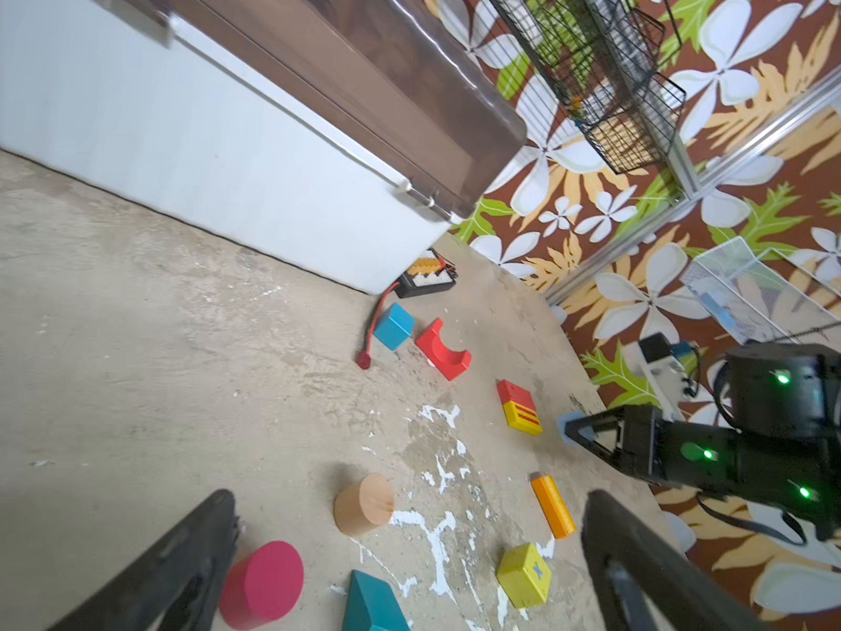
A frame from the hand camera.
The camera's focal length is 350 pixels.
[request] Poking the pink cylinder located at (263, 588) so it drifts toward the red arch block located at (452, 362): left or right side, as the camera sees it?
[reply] Left
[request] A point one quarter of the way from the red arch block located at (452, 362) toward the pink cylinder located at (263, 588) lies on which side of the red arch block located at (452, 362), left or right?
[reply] Left
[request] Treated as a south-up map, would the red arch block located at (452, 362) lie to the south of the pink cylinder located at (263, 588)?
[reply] Yes
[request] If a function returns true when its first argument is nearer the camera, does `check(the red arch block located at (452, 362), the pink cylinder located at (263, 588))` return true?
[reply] No
